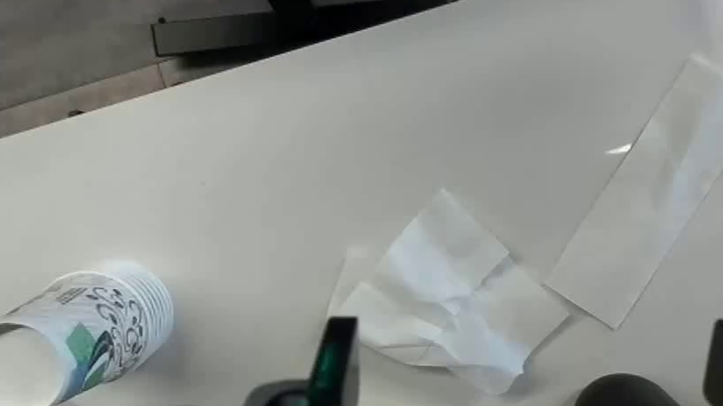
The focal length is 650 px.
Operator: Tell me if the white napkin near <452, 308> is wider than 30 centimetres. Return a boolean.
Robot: false
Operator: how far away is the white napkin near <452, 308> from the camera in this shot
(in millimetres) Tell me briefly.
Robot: Along the camera's viewing axis, the white napkin near <452, 308> is 572 millimetres out.
